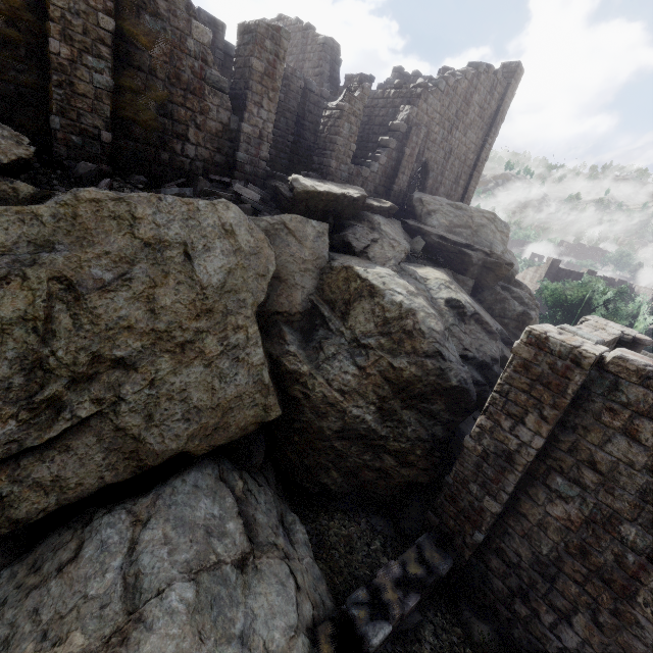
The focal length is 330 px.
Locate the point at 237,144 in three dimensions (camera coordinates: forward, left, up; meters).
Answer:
(12.11, 3.31, 6.75)

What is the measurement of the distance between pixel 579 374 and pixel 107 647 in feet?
29.3

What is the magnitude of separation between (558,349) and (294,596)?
7052mm

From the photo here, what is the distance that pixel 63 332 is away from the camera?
631 centimetres

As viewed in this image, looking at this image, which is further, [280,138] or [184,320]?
[280,138]

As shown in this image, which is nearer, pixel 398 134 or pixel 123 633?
pixel 123 633

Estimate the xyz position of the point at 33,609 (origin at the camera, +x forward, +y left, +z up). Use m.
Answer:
(5.19, 4.66, -4.50)

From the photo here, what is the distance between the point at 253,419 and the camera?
8.41m

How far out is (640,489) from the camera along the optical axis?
5953 mm

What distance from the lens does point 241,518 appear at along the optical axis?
715 centimetres

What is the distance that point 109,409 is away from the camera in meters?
6.70

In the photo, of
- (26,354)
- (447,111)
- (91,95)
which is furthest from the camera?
(447,111)

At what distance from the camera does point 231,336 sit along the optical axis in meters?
8.08

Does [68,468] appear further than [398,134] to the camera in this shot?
No

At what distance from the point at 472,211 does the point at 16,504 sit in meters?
22.1

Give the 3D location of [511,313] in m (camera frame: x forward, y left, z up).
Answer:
(17.41, -9.87, 0.68)

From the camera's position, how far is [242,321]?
27.1 feet

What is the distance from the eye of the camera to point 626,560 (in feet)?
20.1

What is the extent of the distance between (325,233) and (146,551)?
9.32 m

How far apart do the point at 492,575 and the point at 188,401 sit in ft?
28.1

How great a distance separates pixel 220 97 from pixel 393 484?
45.6 feet

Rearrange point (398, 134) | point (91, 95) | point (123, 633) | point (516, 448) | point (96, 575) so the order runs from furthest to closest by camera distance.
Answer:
point (398, 134) → point (91, 95) → point (516, 448) → point (96, 575) → point (123, 633)

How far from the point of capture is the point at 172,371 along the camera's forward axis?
735 centimetres
